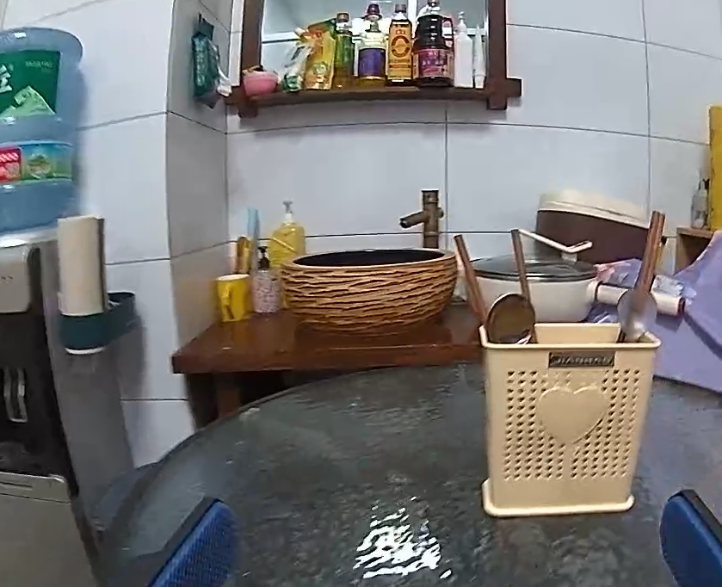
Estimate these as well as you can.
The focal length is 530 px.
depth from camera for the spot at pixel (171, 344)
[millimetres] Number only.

1085

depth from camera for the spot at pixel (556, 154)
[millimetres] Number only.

1376

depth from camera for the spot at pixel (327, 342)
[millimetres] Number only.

1042

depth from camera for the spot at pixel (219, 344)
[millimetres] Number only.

1077

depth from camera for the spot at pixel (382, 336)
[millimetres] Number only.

1054

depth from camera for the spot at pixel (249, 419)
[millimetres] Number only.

680

